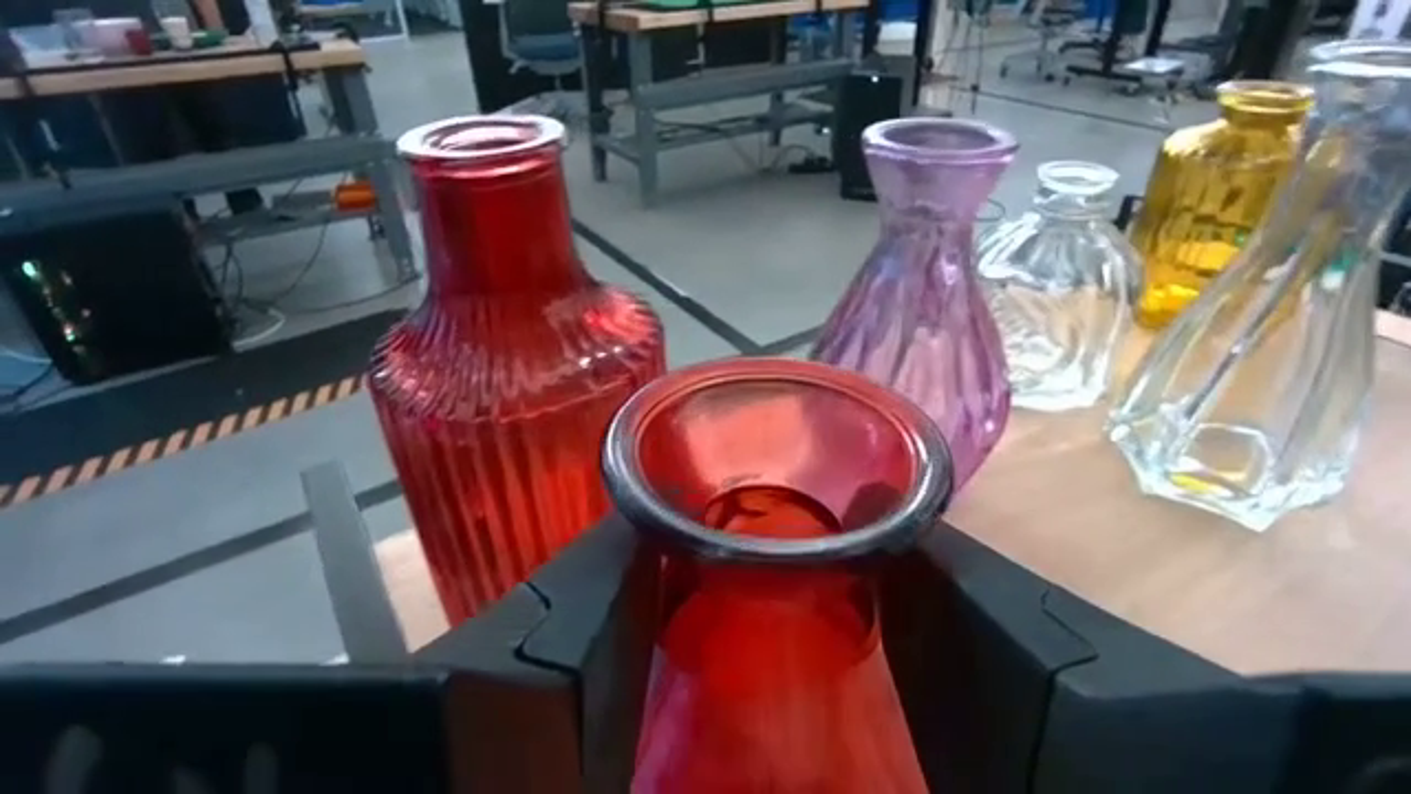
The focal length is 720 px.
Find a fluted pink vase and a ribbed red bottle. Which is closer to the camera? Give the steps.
Fluted pink vase: at (927, 290), depth ≈ 18.3 cm
Ribbed red bottle: at (503, 356), depth ≈ 13.2 cm
Comparison: 13.2 < 18.3
Closer: ribbed red bottle
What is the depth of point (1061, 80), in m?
4.978
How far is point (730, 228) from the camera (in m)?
3.122
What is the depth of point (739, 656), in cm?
8.5
